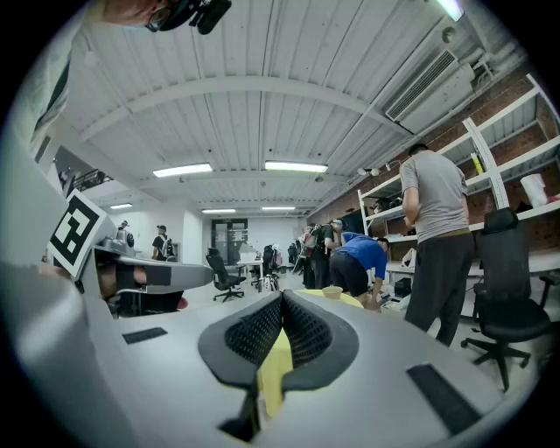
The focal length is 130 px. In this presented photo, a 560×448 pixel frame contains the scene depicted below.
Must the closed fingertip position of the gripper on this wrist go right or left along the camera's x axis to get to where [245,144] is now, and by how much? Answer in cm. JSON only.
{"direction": "left", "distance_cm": 73.8}

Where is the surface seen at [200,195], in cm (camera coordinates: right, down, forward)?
(-298.3, -110.4, 427.7)

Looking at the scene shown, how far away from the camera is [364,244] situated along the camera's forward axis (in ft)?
4.287

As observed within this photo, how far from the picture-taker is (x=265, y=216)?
6.098 meters

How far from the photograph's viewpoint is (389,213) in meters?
1.716

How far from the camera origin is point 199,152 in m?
2.291

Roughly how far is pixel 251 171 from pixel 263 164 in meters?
0.396

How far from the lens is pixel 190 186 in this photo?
11.658 feet

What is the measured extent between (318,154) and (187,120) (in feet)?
8.614

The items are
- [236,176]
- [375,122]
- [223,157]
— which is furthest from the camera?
[236,176]

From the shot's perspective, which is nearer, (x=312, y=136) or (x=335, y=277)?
(x=335, y=277)

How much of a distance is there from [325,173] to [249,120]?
252.9cm

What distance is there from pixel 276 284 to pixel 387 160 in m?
3.788

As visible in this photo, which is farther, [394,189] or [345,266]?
[394,189]

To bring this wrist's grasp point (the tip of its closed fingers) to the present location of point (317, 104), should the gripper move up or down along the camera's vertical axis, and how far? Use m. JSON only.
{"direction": "up", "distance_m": 1.858}

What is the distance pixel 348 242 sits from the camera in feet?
4.791

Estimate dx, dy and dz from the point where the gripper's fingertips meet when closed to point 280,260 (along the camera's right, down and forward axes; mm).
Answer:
(-107, 1236, 4787)

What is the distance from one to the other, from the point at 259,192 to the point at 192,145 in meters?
2.691

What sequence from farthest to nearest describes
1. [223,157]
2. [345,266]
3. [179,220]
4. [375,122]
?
1. [179,220]
2. [223,157]
3. [375,122]
4. [345,266]

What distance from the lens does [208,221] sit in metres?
5.712

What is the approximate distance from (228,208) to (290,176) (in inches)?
114.57

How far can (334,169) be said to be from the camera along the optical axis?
3.341m

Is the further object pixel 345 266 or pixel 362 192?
pixel 362 192

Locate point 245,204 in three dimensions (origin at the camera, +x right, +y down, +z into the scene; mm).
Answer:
(-1520, -871, 5147)

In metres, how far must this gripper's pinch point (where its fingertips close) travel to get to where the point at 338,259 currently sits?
1.413

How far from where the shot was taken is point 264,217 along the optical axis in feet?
20.297

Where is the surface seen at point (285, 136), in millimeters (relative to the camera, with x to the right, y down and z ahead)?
(41, -1661, 2197)
